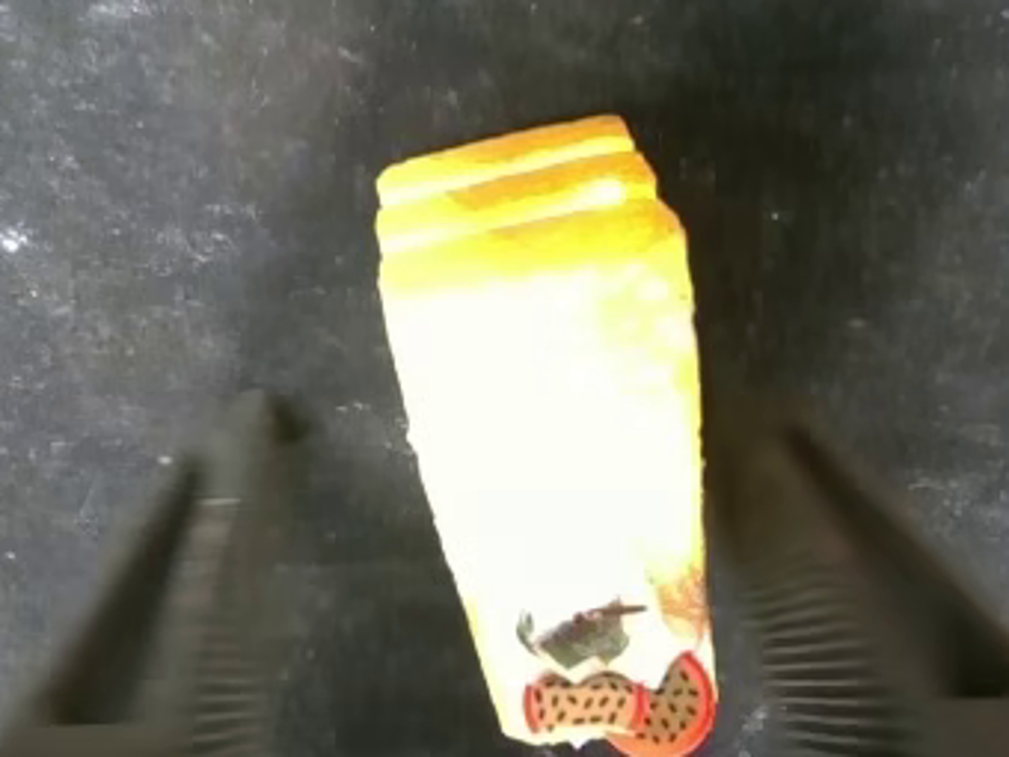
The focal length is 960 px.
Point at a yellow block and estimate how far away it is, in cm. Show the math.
Position in the image: (532, 280)
Edges: (419, 461), (699, 405)
Span in the image = √((699 - 419)² + (461 - 405)²) = 286 px
Physical span ≈ 2.4 cm
Depth = focal length · physical span / span in the image = 960 · 2.4 / 286 = 8.1 cm
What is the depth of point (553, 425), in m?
0.082
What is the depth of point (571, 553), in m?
0.088
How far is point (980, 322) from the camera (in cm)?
11.6
